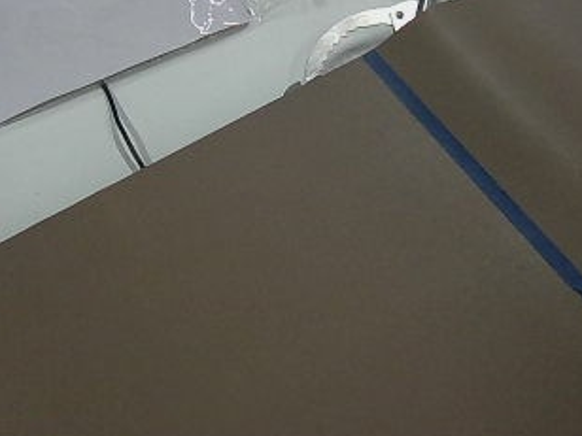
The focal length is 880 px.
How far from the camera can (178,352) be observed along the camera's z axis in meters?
0.466

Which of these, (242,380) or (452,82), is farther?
(452,82)

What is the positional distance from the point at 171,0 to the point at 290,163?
0.278m

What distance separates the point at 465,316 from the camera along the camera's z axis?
46.7 cm

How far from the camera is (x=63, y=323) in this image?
478mm

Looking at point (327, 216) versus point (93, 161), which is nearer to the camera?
point (327, 216)

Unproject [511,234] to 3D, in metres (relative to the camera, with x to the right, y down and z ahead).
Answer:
(0.121, 0.009, 0.489)

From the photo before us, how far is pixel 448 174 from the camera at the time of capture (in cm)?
51.1

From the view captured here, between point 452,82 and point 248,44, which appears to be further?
point 248,44

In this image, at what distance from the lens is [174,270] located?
1.610 feet

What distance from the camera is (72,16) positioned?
2.384 ft

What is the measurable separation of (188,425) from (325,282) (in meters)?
0.105

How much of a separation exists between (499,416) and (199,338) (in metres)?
0.157

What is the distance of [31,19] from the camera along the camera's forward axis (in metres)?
0.727

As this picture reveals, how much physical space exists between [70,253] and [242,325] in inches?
4.33

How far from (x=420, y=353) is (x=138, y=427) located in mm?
148

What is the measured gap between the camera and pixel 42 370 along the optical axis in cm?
46.6

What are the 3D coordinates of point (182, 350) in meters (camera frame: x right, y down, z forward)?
(-0.057, 0.070, 0.467)

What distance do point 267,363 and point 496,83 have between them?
0.225 m

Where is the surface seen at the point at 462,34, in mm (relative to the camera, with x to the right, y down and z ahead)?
(110, -118, 560)

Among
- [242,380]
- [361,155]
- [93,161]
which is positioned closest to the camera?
[242,380]

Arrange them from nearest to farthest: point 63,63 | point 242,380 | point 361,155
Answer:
point 242,380, point 361,155, point 63,63

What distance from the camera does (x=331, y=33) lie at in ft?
2.311
